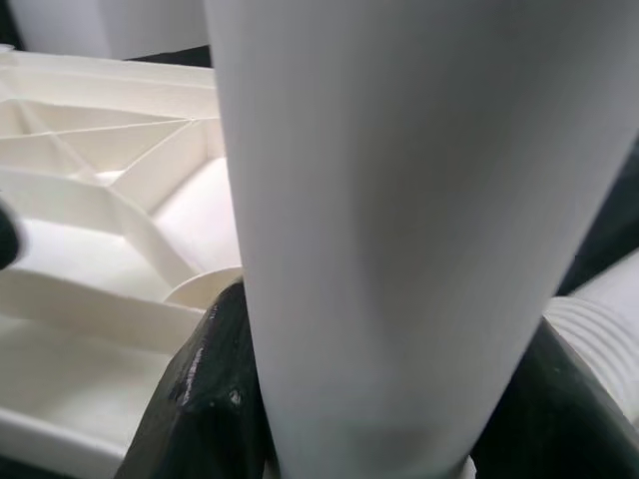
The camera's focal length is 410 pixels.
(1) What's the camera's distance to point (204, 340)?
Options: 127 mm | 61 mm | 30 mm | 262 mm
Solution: 61 mm
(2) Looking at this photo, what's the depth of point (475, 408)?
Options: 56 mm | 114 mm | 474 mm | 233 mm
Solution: 56 mm
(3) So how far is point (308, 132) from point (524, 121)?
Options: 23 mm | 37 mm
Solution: 23 mm
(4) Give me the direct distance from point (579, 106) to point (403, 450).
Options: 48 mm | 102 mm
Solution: 48 mm
